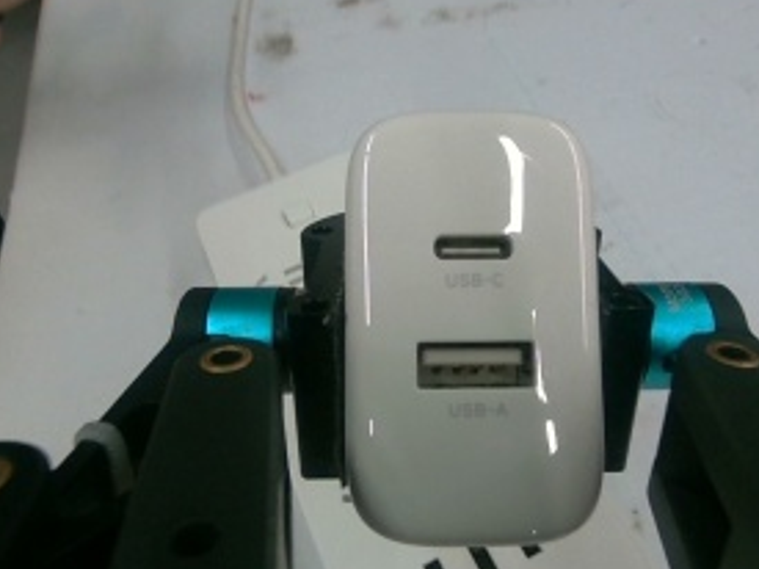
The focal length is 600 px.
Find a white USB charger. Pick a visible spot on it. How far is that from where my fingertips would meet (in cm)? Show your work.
Where the fingertips would meet: at (444, 329), depth ≈ 11.2 cm
White USB charger: at (470, 327), depth ≈ 8.2 cm
Ahead = object depth − fingertip depth = 8.2 − 11.2 = -3.0 cm
Right of the fingertips ≈ 0.1 cm
Down from the fingertips ≈ -0.2 cm
Straight-line distance = √(ahead² + right² + down²) = √((-3.0)² + 0.1² + (-0.2)²) = 3.0 cm
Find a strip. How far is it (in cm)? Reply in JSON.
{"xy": [252, 247], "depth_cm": 25.5}
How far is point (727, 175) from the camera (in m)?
0.29
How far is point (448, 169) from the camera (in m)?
0.09
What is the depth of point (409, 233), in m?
0.08
